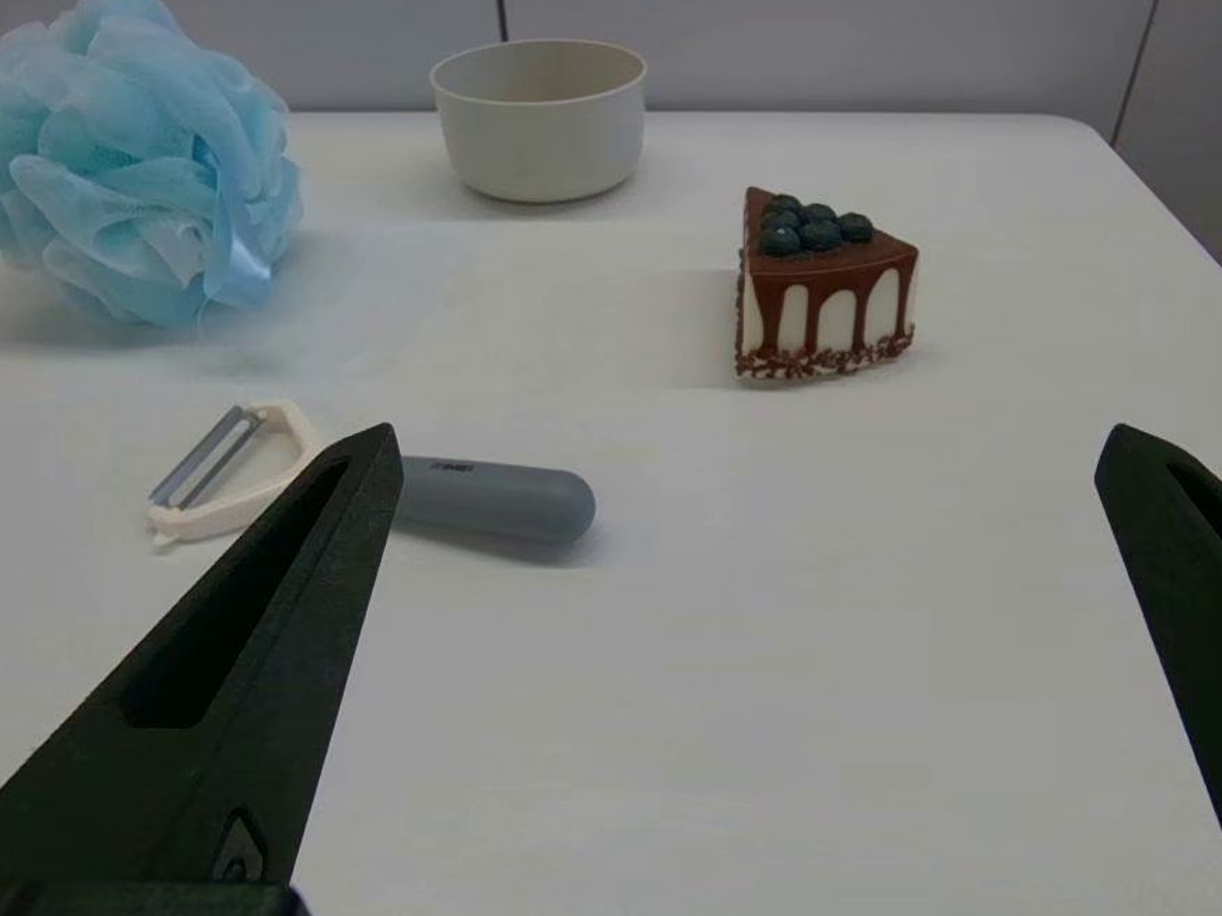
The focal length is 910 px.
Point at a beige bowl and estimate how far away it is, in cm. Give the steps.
Pixel: (508, 117)
Edges: (441, 120), (643, 120)
Size in pixels = 643 - 441 = 202 px
Actual size: about 10.6 cm
Distance from the camera = focal length * actual size / size in pixels = 910 * 10.6 / 202 = 47.8 cm
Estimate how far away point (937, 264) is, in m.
0.446
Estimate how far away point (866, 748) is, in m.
0.235
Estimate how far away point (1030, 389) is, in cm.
36.3
